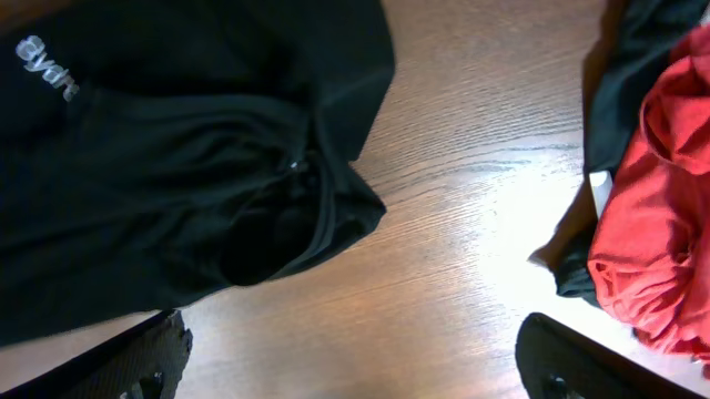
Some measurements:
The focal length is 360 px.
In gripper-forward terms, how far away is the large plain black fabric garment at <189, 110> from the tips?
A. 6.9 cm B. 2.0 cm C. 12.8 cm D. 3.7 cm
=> C. 12.8 cm
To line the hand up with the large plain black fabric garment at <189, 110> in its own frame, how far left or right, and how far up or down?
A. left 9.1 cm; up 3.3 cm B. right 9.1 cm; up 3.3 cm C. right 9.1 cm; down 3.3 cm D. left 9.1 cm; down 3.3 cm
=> A. left 9.1 cm; up 3.3 cm
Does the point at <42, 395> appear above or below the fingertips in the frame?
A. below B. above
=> A. below
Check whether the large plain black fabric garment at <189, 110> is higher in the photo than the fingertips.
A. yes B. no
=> A. yes
